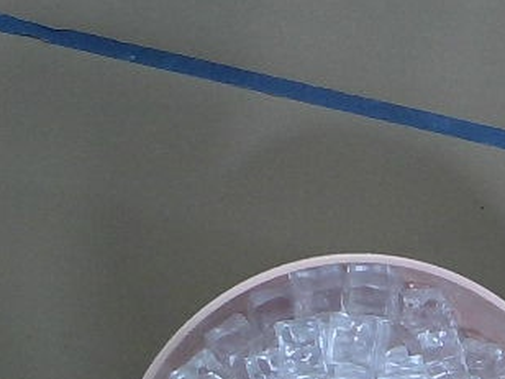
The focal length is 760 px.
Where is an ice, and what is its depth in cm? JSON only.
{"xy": [369, 289], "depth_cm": 34.5}
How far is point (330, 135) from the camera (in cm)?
40.7
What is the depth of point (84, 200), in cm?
40.9
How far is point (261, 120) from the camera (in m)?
0.408
